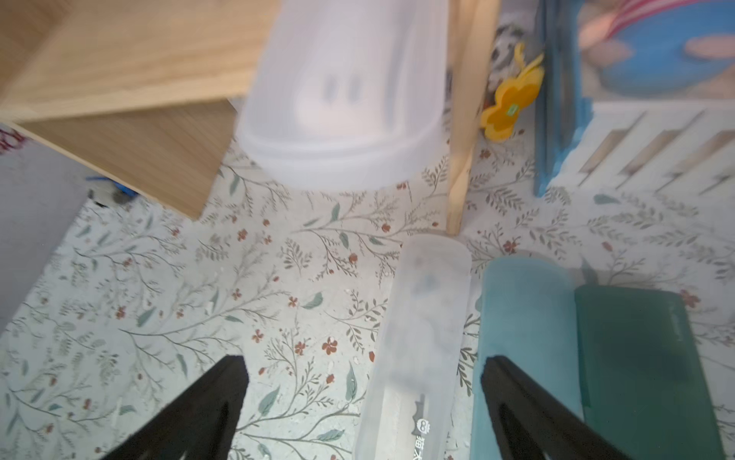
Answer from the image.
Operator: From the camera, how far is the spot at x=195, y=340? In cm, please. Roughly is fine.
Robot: Depth: 33 centimetres.
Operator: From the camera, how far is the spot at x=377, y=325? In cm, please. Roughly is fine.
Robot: Depth: 28 centimetres.
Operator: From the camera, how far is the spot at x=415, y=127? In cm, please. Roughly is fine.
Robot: Depth: 7 centimetres.
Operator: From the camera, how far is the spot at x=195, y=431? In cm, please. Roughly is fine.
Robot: Depth: 7 centimetres.
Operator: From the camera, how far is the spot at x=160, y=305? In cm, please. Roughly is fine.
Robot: Depth: 36 centimetres.
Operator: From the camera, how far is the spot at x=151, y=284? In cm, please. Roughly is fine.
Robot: Depth: 38 centimetres.
